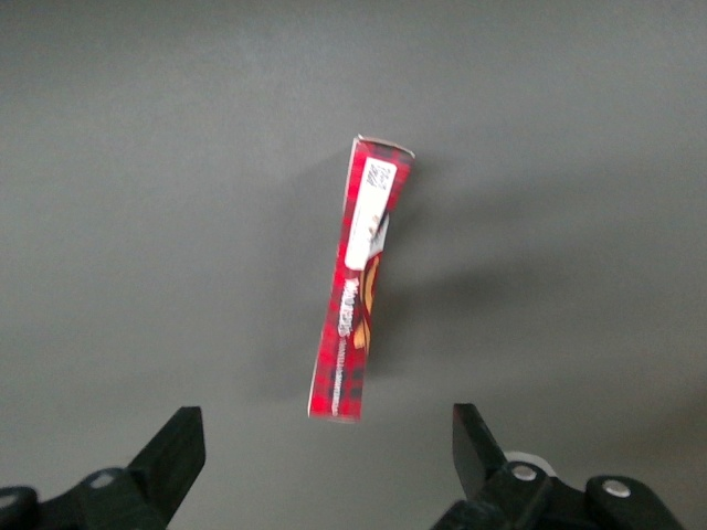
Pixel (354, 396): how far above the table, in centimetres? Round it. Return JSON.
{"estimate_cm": 9}
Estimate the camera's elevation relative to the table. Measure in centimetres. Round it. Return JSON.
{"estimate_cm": 39}
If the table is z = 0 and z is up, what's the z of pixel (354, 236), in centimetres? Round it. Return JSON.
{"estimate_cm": 10}
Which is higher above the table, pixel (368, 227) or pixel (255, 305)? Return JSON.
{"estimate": "pixel (368, 227)"}
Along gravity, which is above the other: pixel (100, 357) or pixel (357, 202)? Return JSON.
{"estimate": "pixel (357, 202)"}
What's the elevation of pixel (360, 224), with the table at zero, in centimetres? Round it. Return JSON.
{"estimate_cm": 10}
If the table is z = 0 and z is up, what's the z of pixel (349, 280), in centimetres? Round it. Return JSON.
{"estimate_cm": 10}
